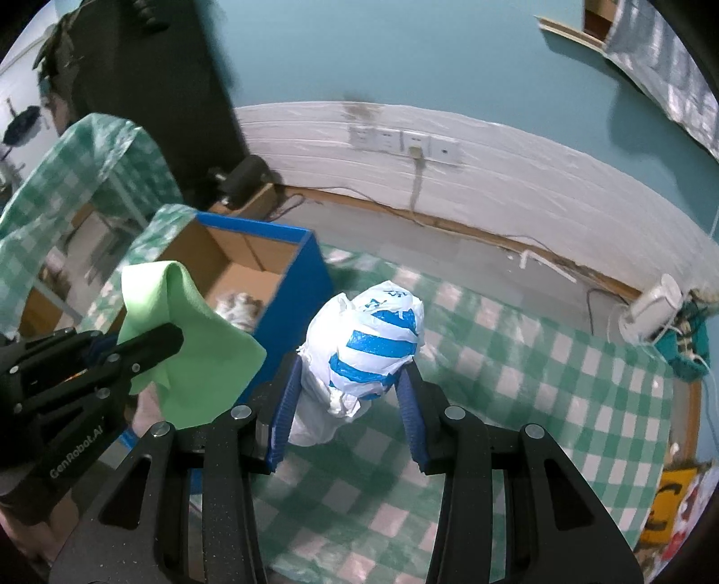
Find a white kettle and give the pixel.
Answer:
(651, 309)

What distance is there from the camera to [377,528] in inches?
8.31

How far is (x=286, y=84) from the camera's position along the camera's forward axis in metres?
0.69

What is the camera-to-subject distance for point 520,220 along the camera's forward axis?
72.2 cm

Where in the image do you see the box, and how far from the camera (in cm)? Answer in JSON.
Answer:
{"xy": [269, 234], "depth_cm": 32.5}

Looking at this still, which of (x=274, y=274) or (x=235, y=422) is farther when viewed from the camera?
(x=274, y=274)

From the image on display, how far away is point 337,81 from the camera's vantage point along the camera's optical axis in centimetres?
62.7

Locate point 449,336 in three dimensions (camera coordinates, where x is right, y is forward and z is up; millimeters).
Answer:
(125, 320, -56)

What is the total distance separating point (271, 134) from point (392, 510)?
1.12 metres

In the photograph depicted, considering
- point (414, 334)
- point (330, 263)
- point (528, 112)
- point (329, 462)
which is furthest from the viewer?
point (528, 112)

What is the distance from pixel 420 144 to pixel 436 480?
0.78m

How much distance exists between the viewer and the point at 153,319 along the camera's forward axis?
121 millimetres

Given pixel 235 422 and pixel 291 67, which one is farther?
pixel 291 67

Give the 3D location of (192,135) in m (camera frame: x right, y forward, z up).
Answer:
(-0.545, 0.749, 0.546)

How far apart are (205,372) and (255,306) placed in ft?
0.71

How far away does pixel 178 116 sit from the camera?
659 millimetres

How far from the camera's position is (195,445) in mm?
63

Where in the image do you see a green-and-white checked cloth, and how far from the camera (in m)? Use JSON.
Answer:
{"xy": [516, 382], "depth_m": 0.279}

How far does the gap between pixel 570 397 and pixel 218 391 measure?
39.1 centimetres

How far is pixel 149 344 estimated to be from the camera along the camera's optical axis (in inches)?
4.60
